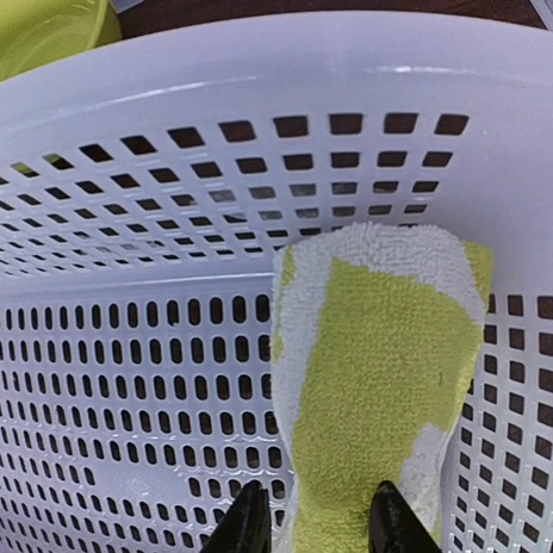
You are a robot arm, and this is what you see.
1. Left of the end effector or right of it, where's the lime-green towel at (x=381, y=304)?
right
2. What vertical jog, in the end effector's frame, puts the fingertips in line with the lime-green towel? In centimeters, please.
4.3 cm up
3. How far should I advance the hand so its fingertips are level with the lime-green towel? In centimeters, please.
roughly 2.5 cm
